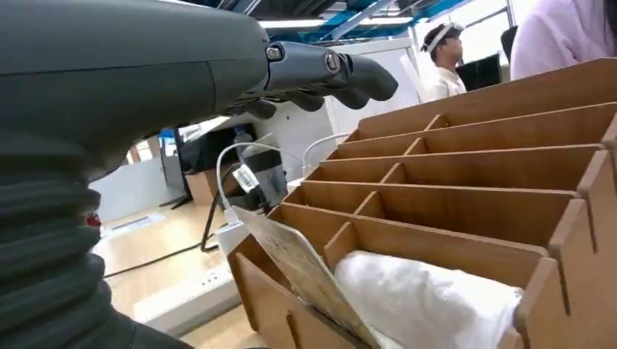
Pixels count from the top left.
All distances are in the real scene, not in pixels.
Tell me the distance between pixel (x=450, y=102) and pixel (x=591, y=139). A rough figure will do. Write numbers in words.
Four inches
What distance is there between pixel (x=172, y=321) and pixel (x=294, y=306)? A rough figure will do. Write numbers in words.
Seven inches
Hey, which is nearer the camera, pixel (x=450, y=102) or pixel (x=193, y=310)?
Pixel (x=450, y=102)
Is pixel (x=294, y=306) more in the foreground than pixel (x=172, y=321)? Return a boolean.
True
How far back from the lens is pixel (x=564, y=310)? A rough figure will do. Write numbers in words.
Four inches
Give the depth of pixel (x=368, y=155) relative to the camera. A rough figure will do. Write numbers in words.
Ten inches
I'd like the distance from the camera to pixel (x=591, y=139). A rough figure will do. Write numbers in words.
Five inches
